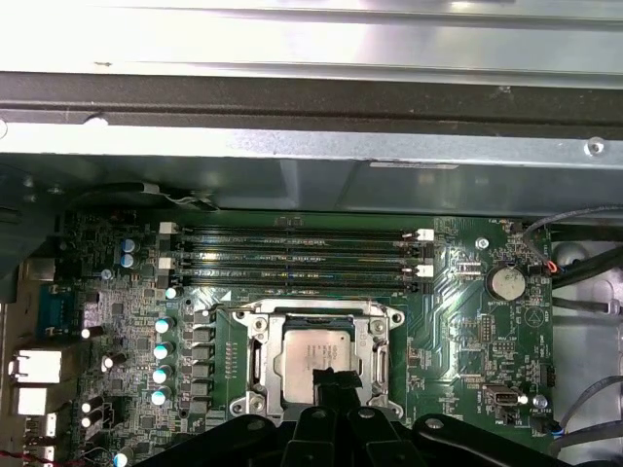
**Question:** Find the distance between the cpu at [317, 355] and the green board at [467, 341].
**Answer:** 92 millimetres.

**Question:** Which of the spot at pixel [230, 188] and the cpu at [317, 355] is at the front, depth-wise?
**Answer:** The spot at pixel [230, 188].

**Question:** How far away does the green board at [467, 341] sit from the point where this was shot?
**Answer:** 232 millimetres.

**Question:** How far does the camera sit from the spot at pixel [193, 242]?
**Answer:** 232 millimetres.

**Question:** Now find how far the spot at pixel [344, 183] is from the spot at pixel [248, 431].
**Answer:** 101 millimetres.

**Question:** Which is the closer of the two, the spot at pixel [267, 135] or the spot at pixel [69, 255]?
**Answer:** The spot at pixel [267, 135].

